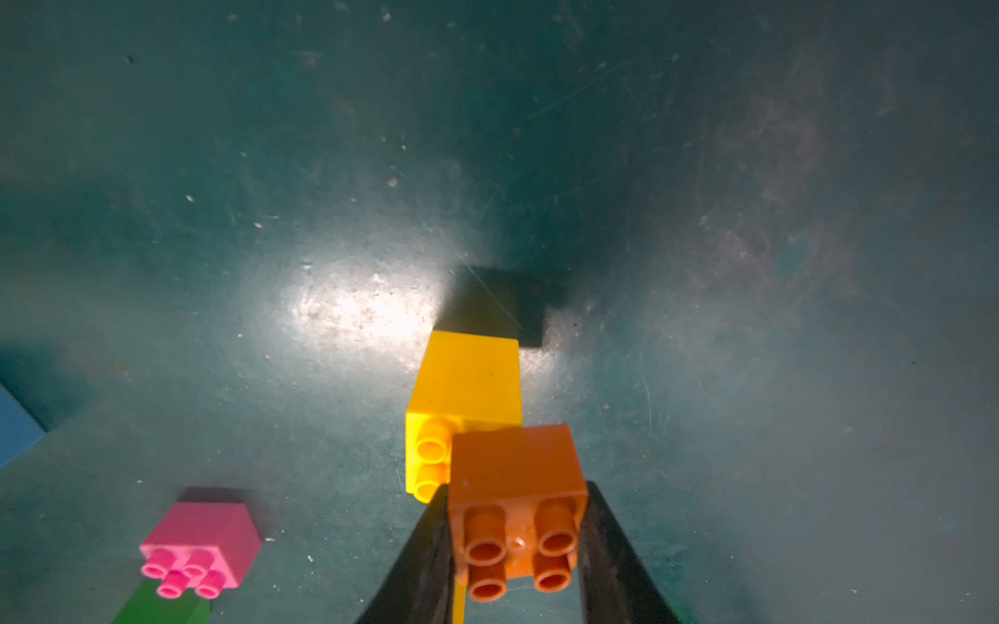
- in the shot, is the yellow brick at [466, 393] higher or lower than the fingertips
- higher
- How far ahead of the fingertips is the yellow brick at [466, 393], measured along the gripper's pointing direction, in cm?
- about 1.7 centimeters
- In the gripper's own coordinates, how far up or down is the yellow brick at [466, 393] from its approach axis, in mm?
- 22 millimeters up
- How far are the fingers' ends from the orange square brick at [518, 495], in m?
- about 0.029 meters
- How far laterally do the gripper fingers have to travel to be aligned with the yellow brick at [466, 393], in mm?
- 12 millimeters to the left
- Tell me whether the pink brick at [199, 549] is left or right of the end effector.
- left
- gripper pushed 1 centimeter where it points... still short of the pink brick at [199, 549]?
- yes
